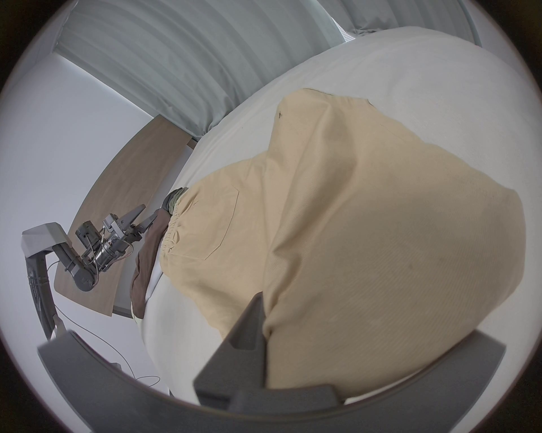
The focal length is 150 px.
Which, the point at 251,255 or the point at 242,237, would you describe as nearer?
the point at 251,255

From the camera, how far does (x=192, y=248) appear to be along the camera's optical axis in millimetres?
205

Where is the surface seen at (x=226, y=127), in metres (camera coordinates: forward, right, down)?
(0.685, -0.234, -0.473)

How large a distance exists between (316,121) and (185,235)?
26.2cm

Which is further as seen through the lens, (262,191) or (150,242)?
(150,242)

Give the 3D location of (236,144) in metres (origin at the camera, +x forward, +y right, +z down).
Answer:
(0.402, -0.102, -0.215)

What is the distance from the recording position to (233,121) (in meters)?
0.655

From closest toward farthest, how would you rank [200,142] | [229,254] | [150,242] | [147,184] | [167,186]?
1. [229,254]
2. [150,242]
3. [147,184]
4. [167,186]
5. [200,142]

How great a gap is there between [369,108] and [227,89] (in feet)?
3.868

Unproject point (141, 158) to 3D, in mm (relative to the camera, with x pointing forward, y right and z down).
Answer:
(793, -920, -419)

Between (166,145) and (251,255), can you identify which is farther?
(166,145)

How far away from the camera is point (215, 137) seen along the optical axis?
72.1 cm

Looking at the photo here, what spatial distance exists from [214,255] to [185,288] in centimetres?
5.4

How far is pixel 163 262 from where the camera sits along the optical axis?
22.7cm

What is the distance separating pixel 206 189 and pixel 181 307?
0.229 metres

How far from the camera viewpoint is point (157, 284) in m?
0.346

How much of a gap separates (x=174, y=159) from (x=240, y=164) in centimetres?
112.2

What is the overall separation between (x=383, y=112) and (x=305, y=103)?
107mm

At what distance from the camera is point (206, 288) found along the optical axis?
0.461 ft

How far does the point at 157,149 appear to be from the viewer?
2.946ft

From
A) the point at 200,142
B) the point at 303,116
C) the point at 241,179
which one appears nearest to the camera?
the point at 303,116

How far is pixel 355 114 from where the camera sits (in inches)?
4.86

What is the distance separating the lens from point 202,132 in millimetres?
1151
